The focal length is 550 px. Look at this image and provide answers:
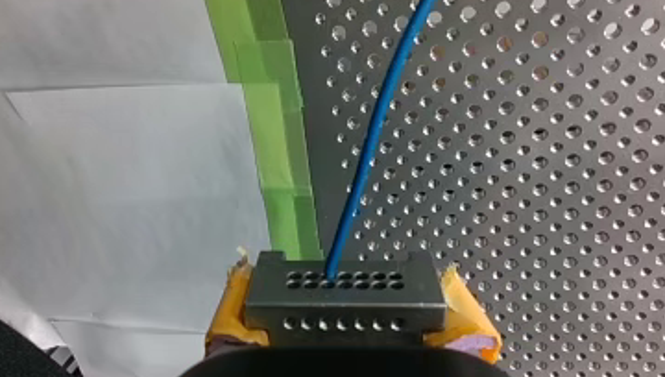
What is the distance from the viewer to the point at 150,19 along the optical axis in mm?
381

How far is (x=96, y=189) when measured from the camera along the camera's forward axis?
46.9cm

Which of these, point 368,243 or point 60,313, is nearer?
point 368,243

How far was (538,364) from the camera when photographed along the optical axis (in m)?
0.449

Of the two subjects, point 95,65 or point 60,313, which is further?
point 60,313

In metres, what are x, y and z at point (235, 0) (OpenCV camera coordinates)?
(-0.062, -0.120, 0.362)

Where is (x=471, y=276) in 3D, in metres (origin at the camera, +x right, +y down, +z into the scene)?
(0.107, 0.068, 0.425)

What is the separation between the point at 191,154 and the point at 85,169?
3.92 inches

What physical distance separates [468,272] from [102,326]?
37.7 cm

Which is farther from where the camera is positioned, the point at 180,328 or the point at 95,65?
the point at 180,328

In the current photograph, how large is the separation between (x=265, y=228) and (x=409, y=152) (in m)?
0.134

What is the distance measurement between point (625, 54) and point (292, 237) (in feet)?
0.848

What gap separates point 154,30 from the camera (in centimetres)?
38.4

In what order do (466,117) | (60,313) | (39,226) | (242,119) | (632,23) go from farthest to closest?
(60,313) → (39,226) → (242,119) → (466,117) → (632,23)

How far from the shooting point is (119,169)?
1.482 feet

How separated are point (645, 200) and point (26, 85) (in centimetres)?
45.6

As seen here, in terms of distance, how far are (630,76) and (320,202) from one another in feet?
0.720

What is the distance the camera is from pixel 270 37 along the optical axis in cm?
36.9

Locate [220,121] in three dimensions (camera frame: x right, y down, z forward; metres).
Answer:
(-0.081, -0.049, 0.406)

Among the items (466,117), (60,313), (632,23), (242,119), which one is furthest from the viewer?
(60,313)

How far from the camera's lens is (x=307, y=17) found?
35.8 centimetres

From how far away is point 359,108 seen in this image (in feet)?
1.240

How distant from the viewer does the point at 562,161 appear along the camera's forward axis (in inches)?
14.42
